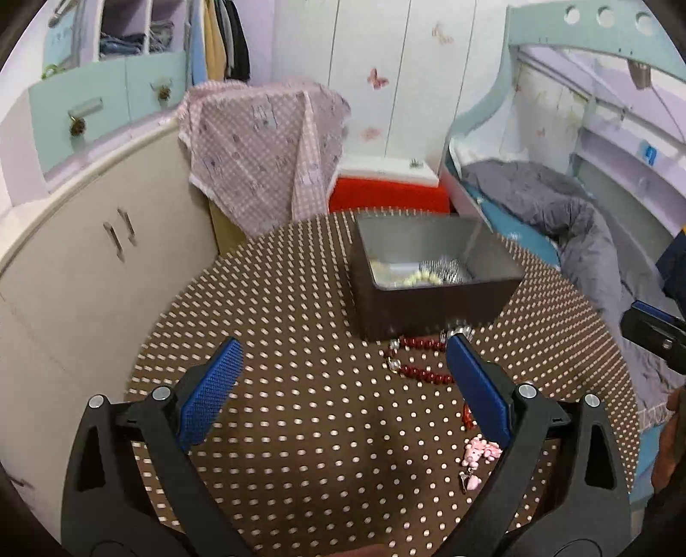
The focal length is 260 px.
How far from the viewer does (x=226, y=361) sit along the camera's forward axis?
92mm

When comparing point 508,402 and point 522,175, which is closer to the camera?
point 508,402

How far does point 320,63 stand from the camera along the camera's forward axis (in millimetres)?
1158

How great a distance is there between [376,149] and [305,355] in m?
1.551

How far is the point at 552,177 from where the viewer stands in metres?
1.118

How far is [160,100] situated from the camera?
2.056ft

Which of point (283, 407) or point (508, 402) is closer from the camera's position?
point (508, 402)

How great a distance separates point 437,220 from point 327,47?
1.442 m

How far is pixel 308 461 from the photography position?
0.136 metres

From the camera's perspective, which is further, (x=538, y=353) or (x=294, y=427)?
(x=538, y=353)

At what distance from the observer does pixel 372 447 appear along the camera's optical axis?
0.147 m

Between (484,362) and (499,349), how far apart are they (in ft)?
0.541

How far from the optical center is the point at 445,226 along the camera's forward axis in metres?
0.257

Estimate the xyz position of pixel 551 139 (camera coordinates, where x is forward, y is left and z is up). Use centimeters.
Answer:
(129.9, -148.1, 90.0)

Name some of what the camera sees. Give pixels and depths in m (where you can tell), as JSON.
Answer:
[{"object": "round dotted brown table", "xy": [300, 326], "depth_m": 0.220}, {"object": "dark red bead bracelet", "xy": [418, 371]}, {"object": "pale bead bracelet", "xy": [422, 279]}, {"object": "pink checked cloth", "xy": [266, 146], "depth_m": 0.816}]

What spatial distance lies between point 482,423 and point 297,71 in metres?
1.629

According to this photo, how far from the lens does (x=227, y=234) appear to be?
42.34 inches

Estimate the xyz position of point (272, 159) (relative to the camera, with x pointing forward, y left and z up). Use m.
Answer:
(0.839, 0.247, 0.365)
